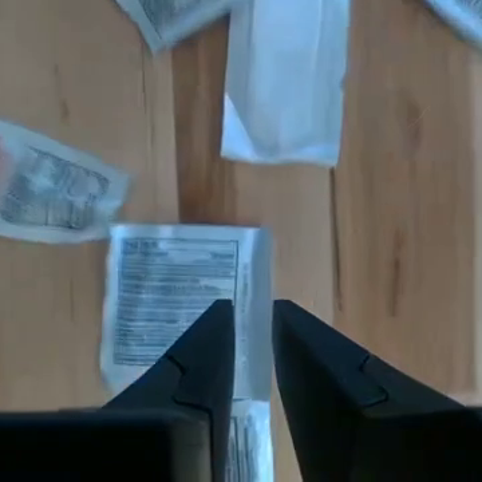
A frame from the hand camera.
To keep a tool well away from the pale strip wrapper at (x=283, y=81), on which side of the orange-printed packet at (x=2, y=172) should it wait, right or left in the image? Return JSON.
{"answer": "left"}
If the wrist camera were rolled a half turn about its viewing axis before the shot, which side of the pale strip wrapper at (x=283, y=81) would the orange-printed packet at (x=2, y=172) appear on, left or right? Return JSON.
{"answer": "right"}
